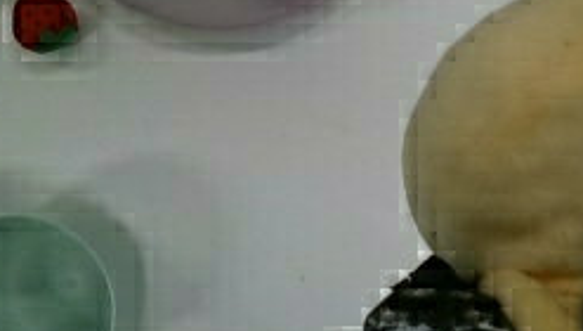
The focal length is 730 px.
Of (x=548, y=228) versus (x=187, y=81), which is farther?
(x=187, y=81)

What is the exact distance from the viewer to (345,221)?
0.523 meters

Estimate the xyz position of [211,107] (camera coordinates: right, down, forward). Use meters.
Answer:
(-0.057, -0.042, 0.536)

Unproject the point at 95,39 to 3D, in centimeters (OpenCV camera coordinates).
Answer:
(-13.9, -9.1, 54.3)

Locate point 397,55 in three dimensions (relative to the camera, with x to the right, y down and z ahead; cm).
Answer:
(7.6, -7.9, 51.4)

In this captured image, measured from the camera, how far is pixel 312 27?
521mm

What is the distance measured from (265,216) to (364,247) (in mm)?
75

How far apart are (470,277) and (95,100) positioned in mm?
444

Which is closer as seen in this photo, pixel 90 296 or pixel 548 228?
pixel 548 228

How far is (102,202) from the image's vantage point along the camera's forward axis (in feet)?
1.789

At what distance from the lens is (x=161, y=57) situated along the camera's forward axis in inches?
21.15

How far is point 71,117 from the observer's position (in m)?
0.547

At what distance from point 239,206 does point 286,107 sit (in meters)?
0.079

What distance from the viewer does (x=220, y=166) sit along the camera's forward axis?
0.537 m

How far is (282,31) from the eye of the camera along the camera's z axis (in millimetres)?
525

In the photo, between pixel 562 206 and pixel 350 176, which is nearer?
pixel 562 206

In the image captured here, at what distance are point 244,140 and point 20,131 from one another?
0.528 feet

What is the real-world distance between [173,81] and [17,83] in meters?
0.113

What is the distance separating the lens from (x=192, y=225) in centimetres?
53.8

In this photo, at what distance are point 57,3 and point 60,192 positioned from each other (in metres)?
0.135

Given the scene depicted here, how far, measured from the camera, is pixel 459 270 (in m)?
0.149
